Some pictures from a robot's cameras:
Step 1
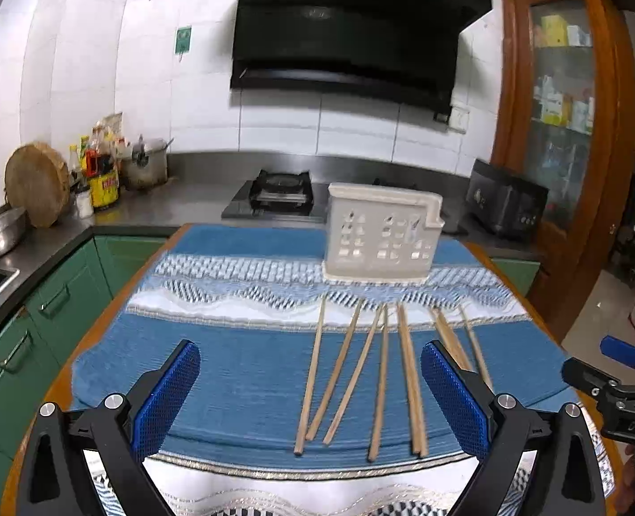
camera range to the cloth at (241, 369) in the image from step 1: 28 cm
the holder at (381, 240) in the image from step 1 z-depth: 42 cm
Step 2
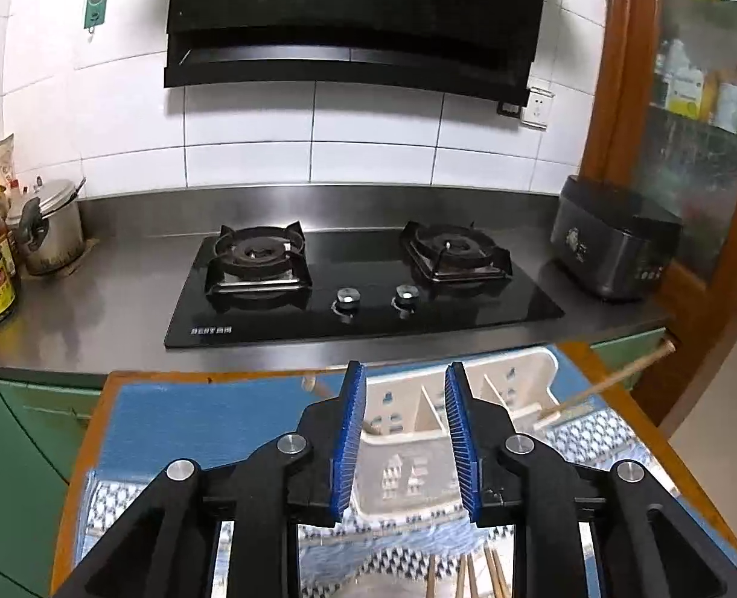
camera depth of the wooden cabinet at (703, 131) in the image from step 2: 59 cm
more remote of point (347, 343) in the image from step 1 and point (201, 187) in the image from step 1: point (201, 187) in the image from step 1
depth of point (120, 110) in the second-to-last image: 90 cm
